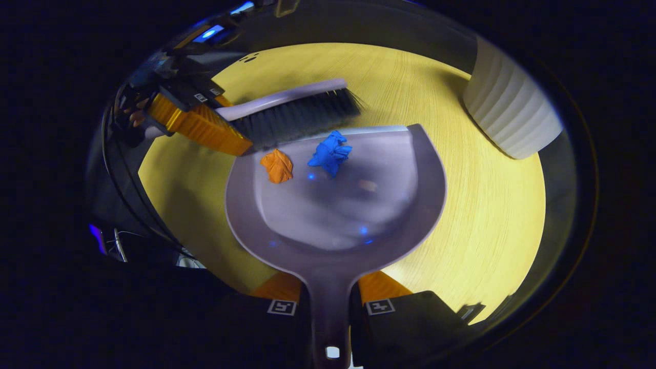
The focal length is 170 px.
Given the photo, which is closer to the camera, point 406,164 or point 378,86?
point 406,164

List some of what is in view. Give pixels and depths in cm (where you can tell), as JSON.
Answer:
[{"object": "white ribbed garbage bin", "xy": [513, 115]}, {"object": "lilac dustpan", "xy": [353, 205], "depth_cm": 14.5}, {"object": "crumpled blue paper ball", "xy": [330, 153], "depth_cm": 15.6}, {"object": "yellow desktop", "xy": [492, 205]}]

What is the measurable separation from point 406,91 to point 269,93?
0.240 metres

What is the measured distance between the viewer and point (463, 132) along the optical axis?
0.531 feet

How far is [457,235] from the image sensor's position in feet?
0.419

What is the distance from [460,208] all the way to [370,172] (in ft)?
0.373

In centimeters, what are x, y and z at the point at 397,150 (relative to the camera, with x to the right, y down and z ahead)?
(6.9, -4.4, 15.2)

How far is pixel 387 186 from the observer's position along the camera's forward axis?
145 mm

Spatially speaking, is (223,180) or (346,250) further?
(223,180)

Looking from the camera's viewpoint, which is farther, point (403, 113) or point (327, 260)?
point (403, 113)

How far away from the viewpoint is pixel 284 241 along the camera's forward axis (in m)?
0.142

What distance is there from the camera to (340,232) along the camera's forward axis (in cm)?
13.9

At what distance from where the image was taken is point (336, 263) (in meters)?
0.122

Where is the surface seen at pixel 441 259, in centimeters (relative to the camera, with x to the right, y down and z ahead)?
(11.6, 8.3, 12.5)

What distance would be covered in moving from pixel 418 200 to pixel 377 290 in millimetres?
95

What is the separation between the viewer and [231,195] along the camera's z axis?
0.134m

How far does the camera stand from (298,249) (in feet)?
0.450

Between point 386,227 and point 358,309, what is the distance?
0.087 m
